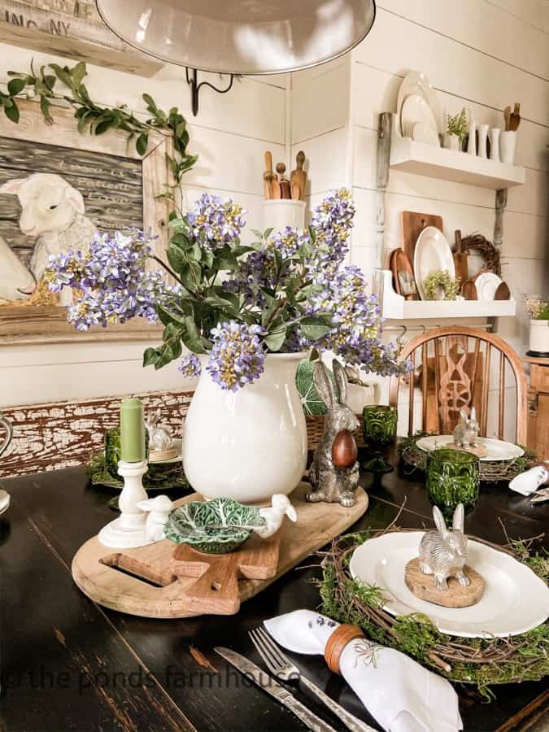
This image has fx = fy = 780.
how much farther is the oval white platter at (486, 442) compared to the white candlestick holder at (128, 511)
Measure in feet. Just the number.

1.9

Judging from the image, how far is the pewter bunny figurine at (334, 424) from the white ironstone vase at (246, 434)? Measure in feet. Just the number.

0.7

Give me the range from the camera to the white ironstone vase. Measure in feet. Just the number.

4.3

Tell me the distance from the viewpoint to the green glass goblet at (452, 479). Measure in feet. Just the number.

4.3

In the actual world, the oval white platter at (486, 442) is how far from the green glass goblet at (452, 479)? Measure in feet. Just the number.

2.0

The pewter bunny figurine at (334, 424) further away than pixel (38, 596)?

yes

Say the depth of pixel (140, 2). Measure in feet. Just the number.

4.7

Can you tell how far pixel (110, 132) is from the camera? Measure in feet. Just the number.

7.8

